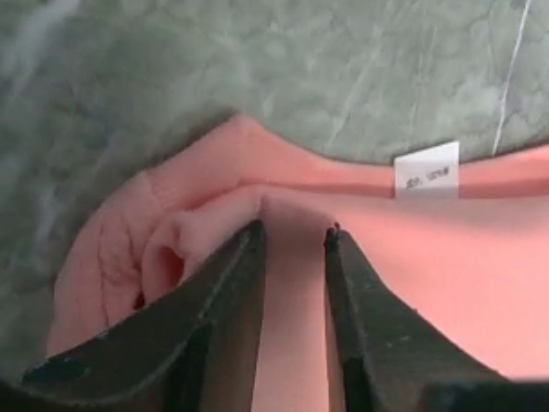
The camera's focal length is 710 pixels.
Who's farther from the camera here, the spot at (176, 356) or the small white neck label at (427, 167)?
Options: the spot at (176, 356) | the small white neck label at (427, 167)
the small white neck label at (427, 167)
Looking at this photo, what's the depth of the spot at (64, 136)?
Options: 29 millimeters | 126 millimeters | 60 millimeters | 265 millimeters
126 millimeters
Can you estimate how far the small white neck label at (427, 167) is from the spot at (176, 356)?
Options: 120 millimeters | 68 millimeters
120 millimeters
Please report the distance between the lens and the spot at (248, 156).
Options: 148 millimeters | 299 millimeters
148 millimeters
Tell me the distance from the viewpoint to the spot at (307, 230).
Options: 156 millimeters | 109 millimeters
156 millimeters
